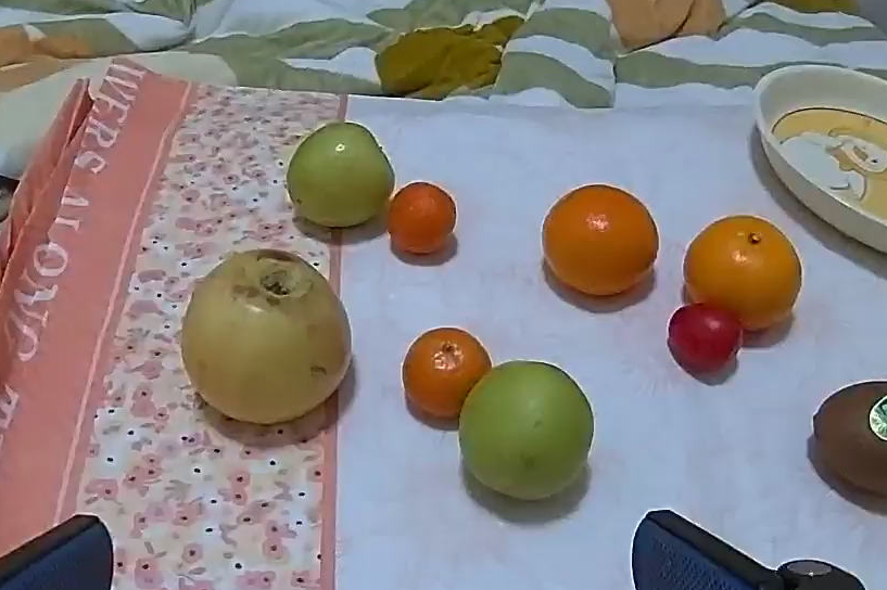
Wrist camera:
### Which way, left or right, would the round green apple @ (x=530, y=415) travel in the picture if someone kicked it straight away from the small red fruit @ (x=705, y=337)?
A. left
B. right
A

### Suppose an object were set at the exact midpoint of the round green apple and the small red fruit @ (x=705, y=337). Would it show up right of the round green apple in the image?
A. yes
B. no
A

